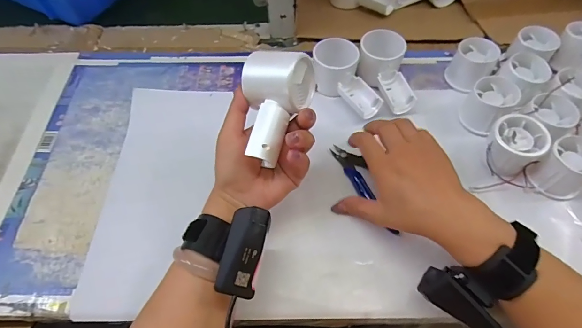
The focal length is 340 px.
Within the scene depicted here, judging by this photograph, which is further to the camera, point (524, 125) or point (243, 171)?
point (524, 125)

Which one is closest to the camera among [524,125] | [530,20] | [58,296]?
[58,296]

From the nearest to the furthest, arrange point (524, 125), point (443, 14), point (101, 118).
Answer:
1. point (524, 125)
2. point (101, 118)
3. point (443, 14)

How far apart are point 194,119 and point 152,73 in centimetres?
11.6

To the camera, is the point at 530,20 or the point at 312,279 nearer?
the point at 312,279

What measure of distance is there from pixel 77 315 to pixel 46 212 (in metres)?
0.131

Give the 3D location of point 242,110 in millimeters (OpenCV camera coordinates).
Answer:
(-48, -53, 331)

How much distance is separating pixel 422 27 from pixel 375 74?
0.190 m

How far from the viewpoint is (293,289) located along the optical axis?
343 millimetres

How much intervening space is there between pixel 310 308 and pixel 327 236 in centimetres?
7.5

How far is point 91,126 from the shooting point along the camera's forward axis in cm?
45.2

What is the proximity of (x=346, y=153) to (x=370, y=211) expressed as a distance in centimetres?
9.3

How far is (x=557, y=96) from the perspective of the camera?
40.0cm

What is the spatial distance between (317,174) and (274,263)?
11.6 centimetres

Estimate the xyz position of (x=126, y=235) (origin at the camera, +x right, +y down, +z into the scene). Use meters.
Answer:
(-0.178, 0.077, 0.365)

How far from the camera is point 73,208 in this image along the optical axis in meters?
0.391

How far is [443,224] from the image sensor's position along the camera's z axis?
0.975ft

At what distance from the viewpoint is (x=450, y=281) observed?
0.297m

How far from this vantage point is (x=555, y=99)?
40.1cm

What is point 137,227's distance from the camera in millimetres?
373

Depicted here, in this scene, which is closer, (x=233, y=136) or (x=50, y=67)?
(x=233, y=136)

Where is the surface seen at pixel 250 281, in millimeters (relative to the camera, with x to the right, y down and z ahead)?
(-33, 94, 272)

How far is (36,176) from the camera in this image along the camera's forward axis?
16.29 inches
